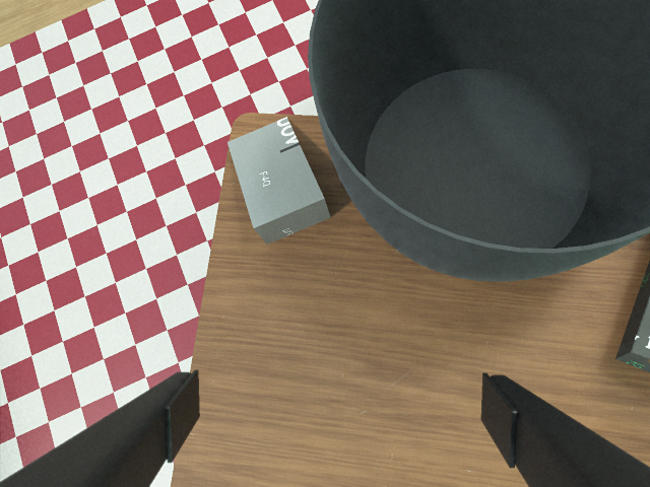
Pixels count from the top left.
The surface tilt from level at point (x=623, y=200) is 76°.
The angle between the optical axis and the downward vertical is 17°.
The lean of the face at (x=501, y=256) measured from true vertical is 0°.
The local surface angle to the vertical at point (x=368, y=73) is 12°.
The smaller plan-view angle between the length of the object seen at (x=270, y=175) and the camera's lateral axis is 68°.
